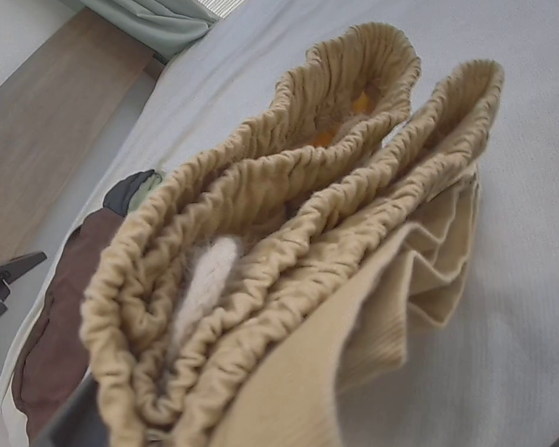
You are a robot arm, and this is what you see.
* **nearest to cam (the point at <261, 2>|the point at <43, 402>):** point at <43, 402>
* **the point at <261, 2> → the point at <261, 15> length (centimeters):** 15.0
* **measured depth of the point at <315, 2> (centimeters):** 52.7
